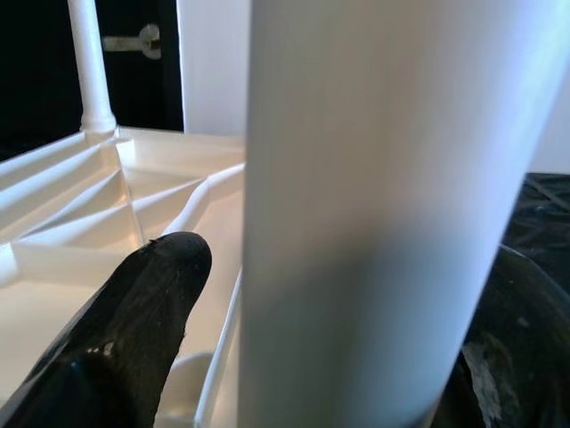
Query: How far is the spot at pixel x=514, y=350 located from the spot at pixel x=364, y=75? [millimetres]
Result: The actual distance between the spot at pixel x=514, y=350 and the spot at pixel x=364, y=75 is close to 56 millimetres.
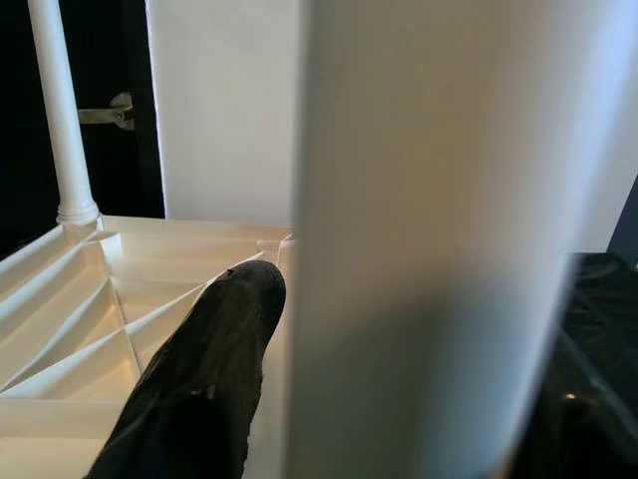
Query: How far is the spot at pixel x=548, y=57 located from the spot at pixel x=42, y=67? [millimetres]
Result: The actual distance between the spot at pixel x=548, y=57 and the spot at pixel x=42, y=67 is close to 609 millimetres.
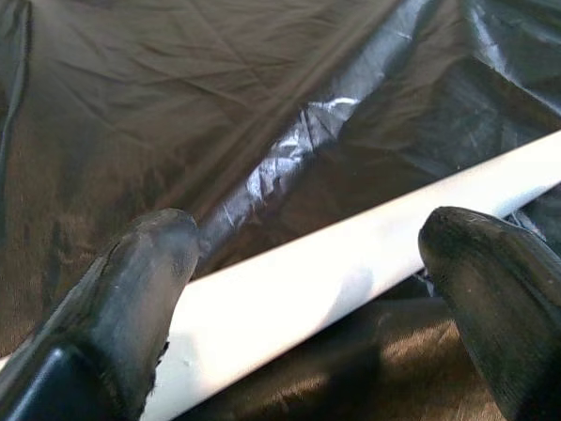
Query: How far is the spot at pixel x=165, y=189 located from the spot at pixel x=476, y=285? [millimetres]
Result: The actual distance between the spot at pixel x=165, y=189 and the spot at pixel x=476, y=285 is close to 166 millimetres.
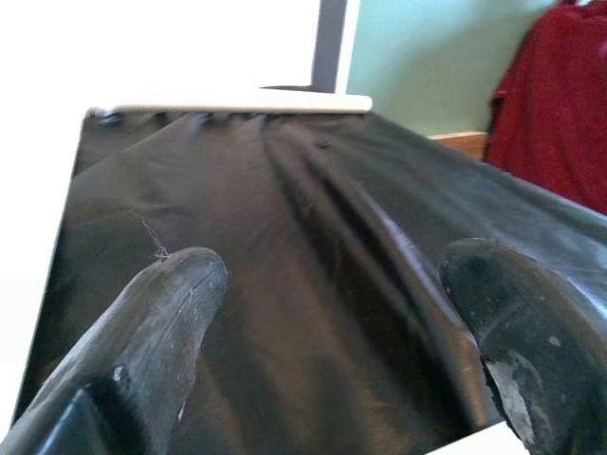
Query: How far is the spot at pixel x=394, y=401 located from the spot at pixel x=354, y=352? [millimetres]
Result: The actual distance between the spot at pixel x=394, y=401 and the spot at pixel x=354, y=352 is close to 36 millimetres.
